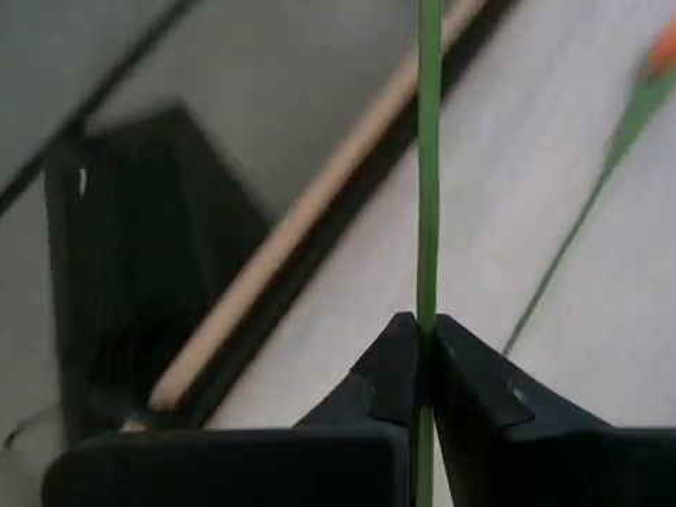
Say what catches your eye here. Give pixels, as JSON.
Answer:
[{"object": "green flower stem", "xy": [427, 169]}]

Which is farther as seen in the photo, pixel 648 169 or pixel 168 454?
pixel 648 169

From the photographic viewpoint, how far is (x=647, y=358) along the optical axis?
272 millimetres

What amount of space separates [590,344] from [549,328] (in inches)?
1.07

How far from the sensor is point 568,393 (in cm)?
27.5

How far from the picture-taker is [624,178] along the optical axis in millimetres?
317

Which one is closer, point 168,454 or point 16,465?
point 168,454

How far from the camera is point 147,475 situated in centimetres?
3.7

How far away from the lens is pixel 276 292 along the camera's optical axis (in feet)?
1.095

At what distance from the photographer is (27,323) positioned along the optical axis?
1433 millimetres

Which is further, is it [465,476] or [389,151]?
[389,151]

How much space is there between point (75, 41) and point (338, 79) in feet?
3.297

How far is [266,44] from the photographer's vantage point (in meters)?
1.552

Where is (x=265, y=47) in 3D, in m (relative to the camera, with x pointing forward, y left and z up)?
(1.548, 0.237, 0.686)

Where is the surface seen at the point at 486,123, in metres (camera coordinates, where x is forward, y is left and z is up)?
(0.356, -0.119, 0.104)

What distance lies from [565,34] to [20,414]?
5.141 feet

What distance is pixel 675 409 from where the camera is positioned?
10.12 inches
